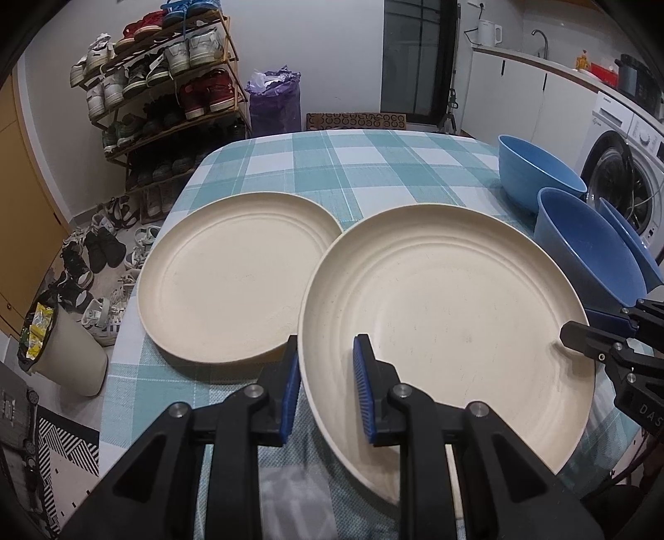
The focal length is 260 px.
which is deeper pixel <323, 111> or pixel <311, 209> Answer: Pixel <323, 111> is further.
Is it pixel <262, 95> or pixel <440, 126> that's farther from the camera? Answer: Pixel <440, 126> is more distant.
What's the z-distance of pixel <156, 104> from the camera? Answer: Around 701 mm.
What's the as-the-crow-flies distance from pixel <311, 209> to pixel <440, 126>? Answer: Around 2016 mm.
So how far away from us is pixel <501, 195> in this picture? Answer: It's about 331 mm away.
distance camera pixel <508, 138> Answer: Estimated at 305 mm.
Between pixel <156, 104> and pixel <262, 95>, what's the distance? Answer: About 520 mm, straight-line.
